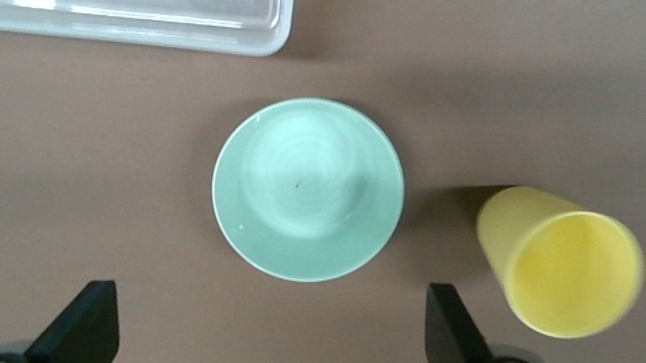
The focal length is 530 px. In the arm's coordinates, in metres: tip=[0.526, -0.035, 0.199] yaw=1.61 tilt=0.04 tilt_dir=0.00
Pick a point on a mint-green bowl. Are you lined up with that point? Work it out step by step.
Mint-green bowl: pixel (307, 177)
Spot straight below the gripper: (290, 165)
Gap right in the picture ~ 0.012 m
Gap up in the picture ~ -0.008 m
Picture right, in the arm's axes = (cos(yaw), sin(yaw)) = (cos(1.61), sin(1.61)) = (-0.039, 0.999)
Picture up, in the arm's axes = (-sin(yaw), cos(yaw)) = (-0.999, -0.039)
Move = gap right * picture right + gap up * picture up = 0.012 * (-0.039, 0.999) + (-0.008) * (-0.999, -0.039) = (0.008, 0.012) m
Goal = tip + move = (0.526, -0.035) + (0.008, 0.012) = (0.534, -0.023) m
Length of the move = sqrt(0.008**2 + 0.012**2) = 0.014 m
Lined up (within 0.02 m)? 0.014 < 0.02, so yes
